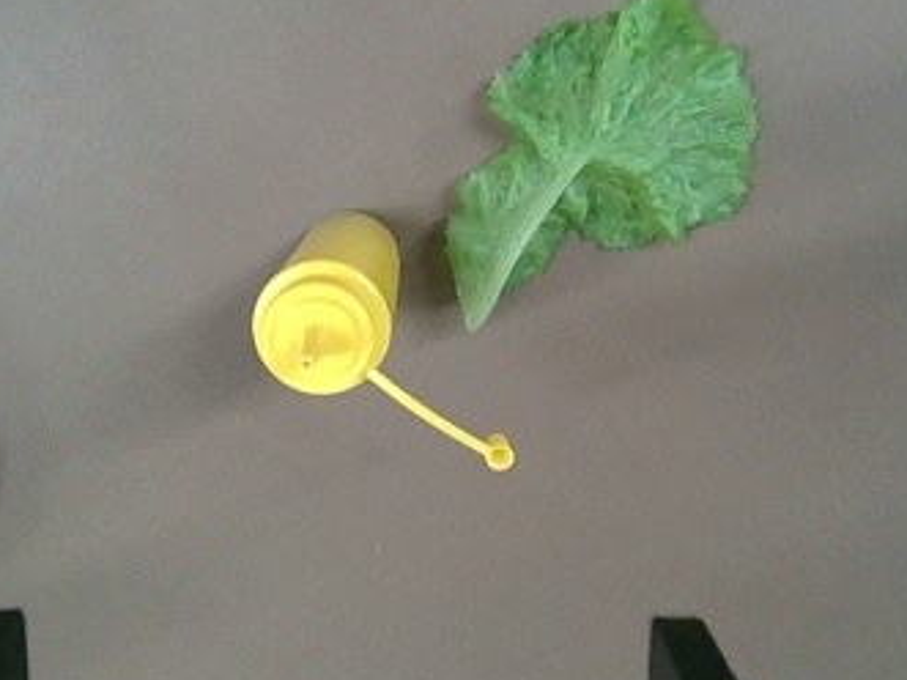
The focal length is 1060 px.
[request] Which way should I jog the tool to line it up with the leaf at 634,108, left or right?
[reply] Confirmed: right.
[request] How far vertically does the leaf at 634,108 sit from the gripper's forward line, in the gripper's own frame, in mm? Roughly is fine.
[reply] Nudge it 89 mm up.
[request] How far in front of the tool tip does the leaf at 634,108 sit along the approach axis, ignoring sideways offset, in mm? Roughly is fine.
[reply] 318 mm.
